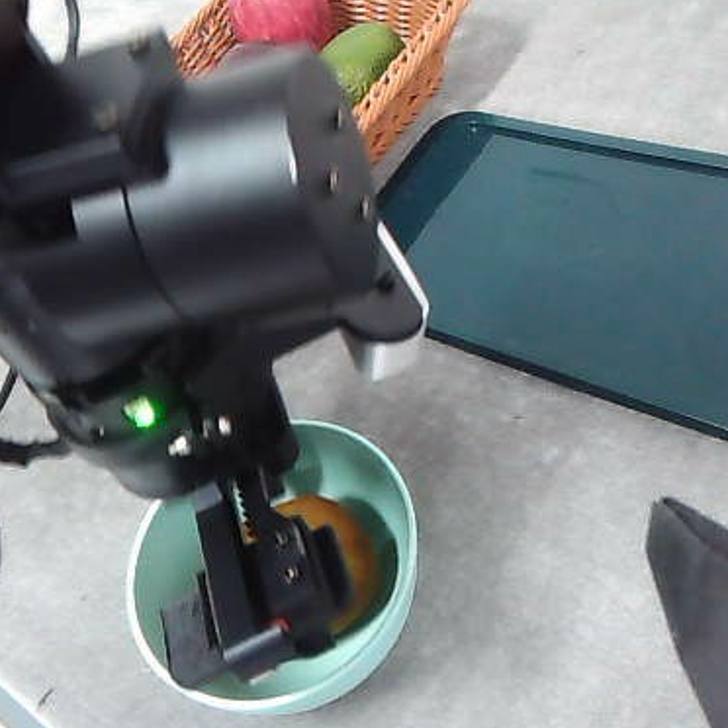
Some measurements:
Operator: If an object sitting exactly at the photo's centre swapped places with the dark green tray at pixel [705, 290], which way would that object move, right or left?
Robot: right
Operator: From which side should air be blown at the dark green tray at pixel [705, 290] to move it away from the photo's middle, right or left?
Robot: left
